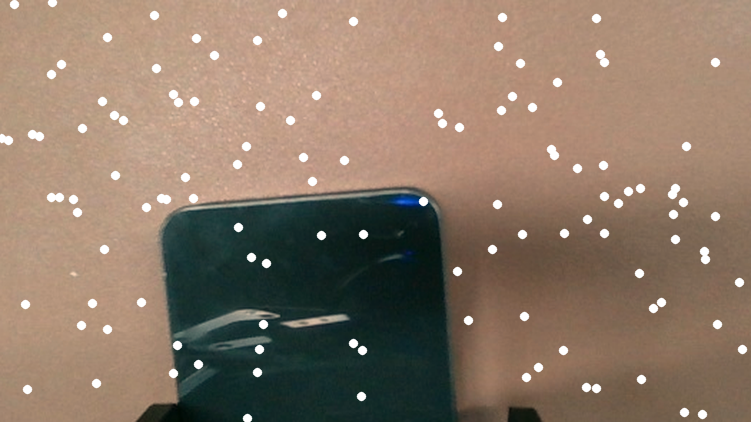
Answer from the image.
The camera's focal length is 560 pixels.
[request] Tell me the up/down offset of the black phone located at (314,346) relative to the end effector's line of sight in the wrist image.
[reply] up: 0.029 metres
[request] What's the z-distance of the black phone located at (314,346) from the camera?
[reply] 0.142 metres
